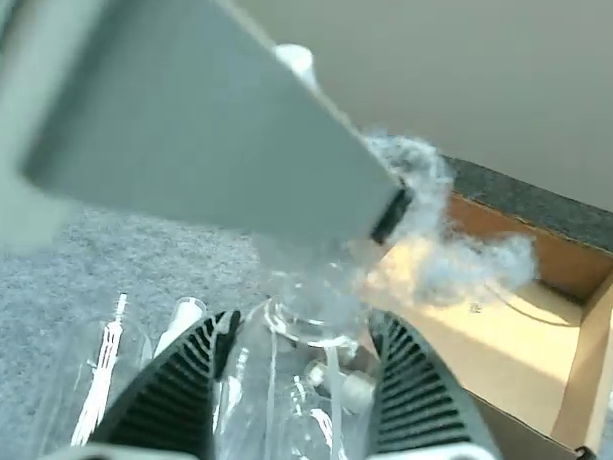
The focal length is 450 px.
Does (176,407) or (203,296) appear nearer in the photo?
(176,407)

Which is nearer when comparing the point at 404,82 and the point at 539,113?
the point at 539,113

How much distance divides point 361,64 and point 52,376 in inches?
14.99

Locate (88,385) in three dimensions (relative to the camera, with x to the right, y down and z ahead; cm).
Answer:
(-11.2, 8.0, 23.5)

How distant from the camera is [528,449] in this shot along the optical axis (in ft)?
0.67

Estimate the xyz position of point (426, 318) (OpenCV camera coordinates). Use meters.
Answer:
(0.077, 0.057, 0.288)

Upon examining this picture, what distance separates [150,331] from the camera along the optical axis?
26.4 centimetres

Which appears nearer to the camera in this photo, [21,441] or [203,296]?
[21,441]

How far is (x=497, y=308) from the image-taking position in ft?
0.98

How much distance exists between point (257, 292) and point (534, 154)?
0.30 m

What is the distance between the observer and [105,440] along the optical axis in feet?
0.25

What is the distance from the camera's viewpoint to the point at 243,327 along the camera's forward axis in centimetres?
11.5

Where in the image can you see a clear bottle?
[289, 412]

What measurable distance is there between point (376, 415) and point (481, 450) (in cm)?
2.4

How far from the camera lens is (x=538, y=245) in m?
0.32

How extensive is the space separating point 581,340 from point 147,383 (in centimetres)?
27.7

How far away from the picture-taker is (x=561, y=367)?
0.27 m

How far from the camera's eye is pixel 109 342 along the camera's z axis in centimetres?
25.6
